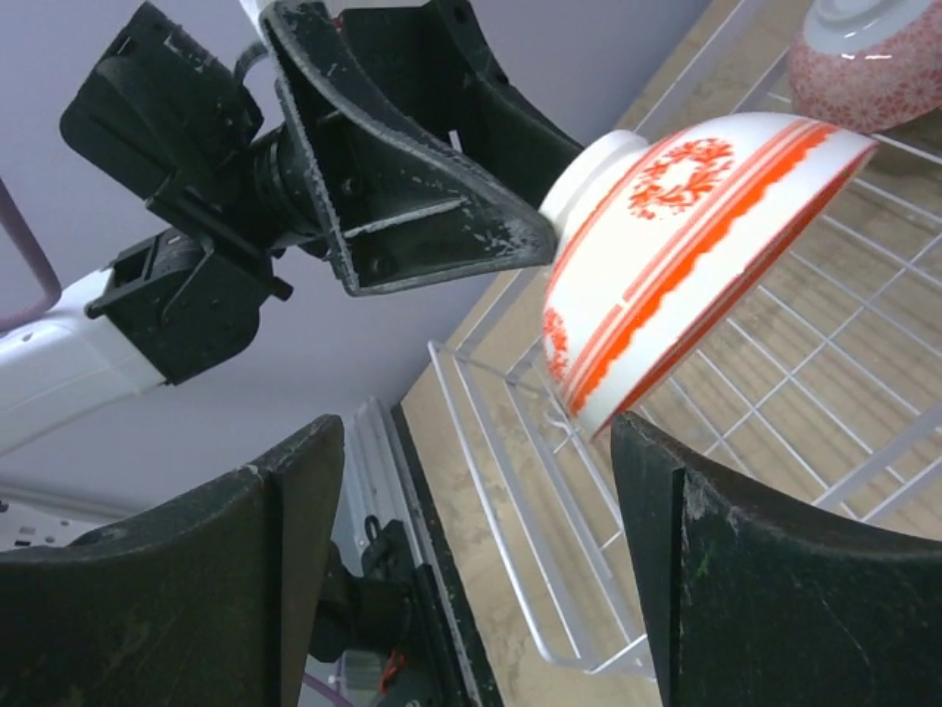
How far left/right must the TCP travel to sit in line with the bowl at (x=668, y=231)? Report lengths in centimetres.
Roughly 4.4 centimetres to the right.
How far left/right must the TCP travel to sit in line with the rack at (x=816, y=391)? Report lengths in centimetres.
Roughly 20.6 centimetres to the right.
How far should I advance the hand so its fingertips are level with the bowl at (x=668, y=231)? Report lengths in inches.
0.9 inches.
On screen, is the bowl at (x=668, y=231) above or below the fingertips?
The bowl at (x=668, y=231) appears above the fingertips in the camera image.
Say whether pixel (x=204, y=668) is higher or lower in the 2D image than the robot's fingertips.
In the 2D image, pixel (x=204, y=668) appears lower than the robot's fingertips.
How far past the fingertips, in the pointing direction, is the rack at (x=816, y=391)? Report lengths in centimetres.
12.4 centimetres forward.
